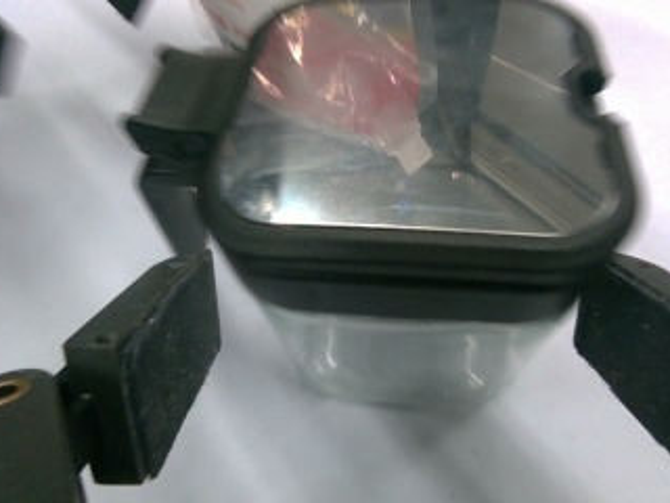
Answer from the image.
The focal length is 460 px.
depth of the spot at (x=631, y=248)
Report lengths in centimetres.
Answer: 15.5 centimetres.
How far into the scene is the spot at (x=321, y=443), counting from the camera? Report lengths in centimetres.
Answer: 13.4 centimetres.
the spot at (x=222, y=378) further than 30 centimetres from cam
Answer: No.
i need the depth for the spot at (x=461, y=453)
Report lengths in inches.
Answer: 5.0 inches.
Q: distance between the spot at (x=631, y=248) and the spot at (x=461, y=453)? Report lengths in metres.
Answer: 0.095 metres.
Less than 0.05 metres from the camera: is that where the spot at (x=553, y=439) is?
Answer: No.
